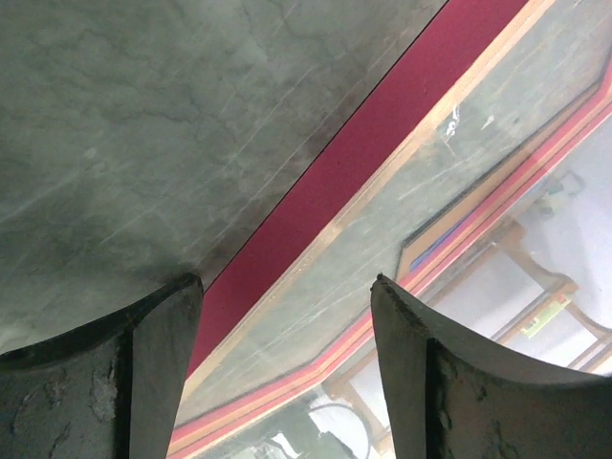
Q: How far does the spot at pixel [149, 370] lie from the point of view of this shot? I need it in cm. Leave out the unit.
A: 10.0
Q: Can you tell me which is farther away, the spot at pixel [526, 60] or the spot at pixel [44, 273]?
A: spot at pixel [526, 60]
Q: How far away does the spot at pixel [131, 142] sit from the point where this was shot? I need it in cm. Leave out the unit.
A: 8.7
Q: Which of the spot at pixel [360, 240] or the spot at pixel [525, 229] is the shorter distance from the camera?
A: spot at pixel [360, 240]
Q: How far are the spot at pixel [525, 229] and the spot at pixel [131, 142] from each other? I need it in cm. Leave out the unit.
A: 101.5
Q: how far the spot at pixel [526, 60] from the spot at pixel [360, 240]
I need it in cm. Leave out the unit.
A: 12.6
